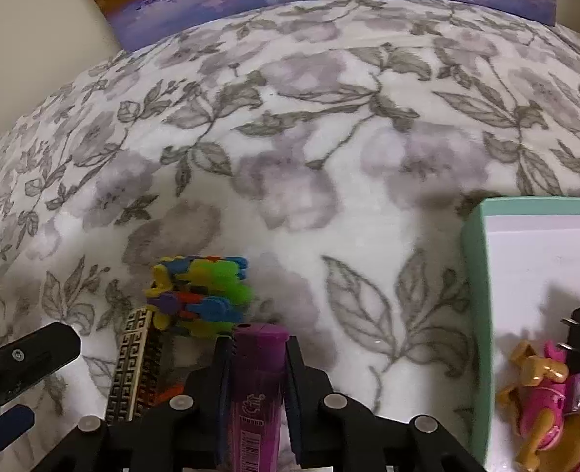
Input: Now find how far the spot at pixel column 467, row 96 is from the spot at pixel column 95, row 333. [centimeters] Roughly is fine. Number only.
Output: 29
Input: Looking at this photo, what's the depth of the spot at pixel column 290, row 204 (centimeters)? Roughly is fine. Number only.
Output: 16
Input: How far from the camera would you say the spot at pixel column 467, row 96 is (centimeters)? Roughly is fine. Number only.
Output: 17
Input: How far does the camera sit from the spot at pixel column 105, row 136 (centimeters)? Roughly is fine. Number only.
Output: 23
